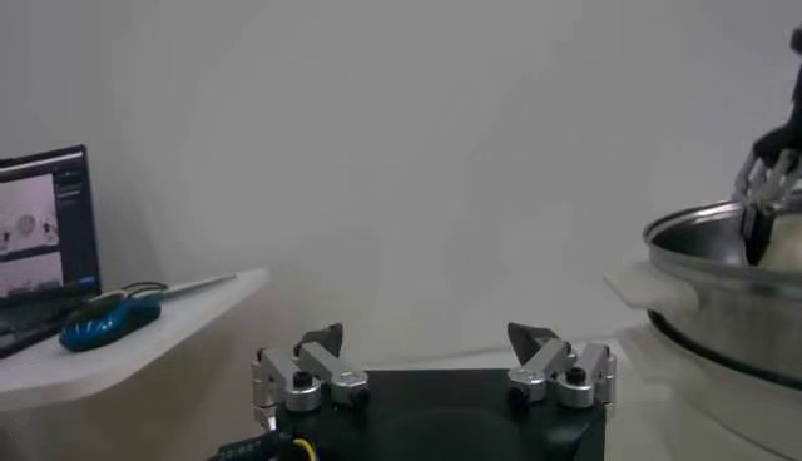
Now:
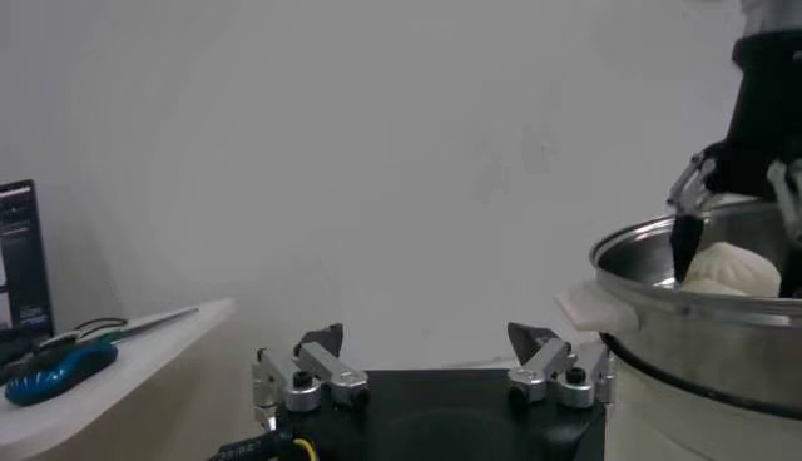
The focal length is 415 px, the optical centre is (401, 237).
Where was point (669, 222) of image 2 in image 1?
[734, 206]
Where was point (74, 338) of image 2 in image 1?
[121, 296]
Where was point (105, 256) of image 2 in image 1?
[149, 223]
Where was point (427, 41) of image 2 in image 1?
[475, 16]
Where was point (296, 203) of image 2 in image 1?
[334, 178]
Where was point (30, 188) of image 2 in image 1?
[83, 154]
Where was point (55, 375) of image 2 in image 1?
[105, 325]
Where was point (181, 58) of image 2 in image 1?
[227, 29]
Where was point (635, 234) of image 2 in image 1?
[697, 217]
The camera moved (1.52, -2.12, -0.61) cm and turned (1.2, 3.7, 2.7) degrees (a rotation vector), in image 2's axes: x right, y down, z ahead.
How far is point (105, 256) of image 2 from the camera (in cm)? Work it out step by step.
In image 1: (149, 223)
Lens distortion: small
Without the rotation = (149, 223) rotated by (-1.2, -3.7, -2.7) degrees = (111, 244)
Disparity in y = 244 - 256 = -12 px
Pixels from centre = 244 - 237 = 7 px
Depth = (focal length * move down - pixels from centre * move ahead) / disparity = (415 * (-2.12) - 7 * (-0.61)) / (-12) = (-879.8 - (-4.27)) / (-12) = -875.53 / (-12) = 73.0 cm
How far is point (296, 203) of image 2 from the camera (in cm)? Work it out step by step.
In image 1: (334, 178)
Lens distortion: small
Without the rotation = (334, 178) rotated by (-1.2, -3.7, -2.7) degrees = (304, 190)
Disparity in y = 190 - 203 = -13 px
Pixels from centre = 190 - 237 = -47 px
Depth = (focal length * move down - pixels from centre * move ahead) / disparity = (415 * (-2.12) - (-47) * (-0.61)) / (-13) = (-879.8 - 28.67) / (-13) = -908.47 / (-13) = 69.9 cm
